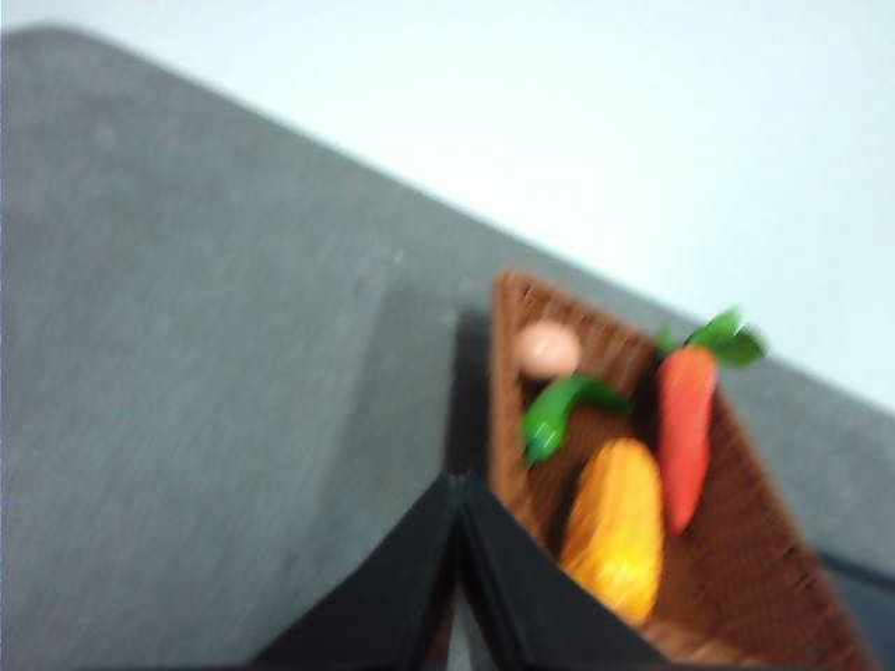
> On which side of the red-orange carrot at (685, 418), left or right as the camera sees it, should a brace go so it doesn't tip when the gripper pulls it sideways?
left
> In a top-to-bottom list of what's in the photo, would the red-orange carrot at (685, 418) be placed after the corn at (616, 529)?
no
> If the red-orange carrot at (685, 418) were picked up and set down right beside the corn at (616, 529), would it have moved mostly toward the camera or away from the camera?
toward the camera
